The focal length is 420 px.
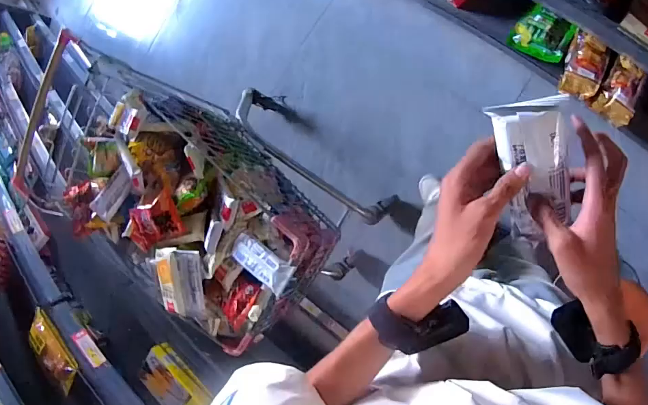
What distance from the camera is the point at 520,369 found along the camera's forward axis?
1.207 ft

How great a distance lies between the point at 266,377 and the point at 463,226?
210mm

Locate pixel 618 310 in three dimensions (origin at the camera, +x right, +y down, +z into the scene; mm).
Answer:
(238, 97, 275)

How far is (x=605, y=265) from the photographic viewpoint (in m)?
0.28

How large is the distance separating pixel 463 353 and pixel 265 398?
0.657 feet

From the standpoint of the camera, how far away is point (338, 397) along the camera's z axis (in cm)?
36.2

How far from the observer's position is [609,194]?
11.49 inches

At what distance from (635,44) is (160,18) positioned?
2.30m

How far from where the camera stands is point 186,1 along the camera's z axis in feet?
6.62

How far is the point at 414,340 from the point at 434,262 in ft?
0.38

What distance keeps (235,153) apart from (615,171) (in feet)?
2.70

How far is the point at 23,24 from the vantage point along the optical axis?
2.08 m

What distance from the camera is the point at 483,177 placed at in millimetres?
332

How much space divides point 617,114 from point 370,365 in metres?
0.96

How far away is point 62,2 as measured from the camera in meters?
2.48

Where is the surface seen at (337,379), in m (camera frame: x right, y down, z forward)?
(0.009, 0.162, 0.358)

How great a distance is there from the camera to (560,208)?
1.078 ft

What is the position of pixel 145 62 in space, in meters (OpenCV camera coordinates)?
(-1.044, -0.765, 2.143)
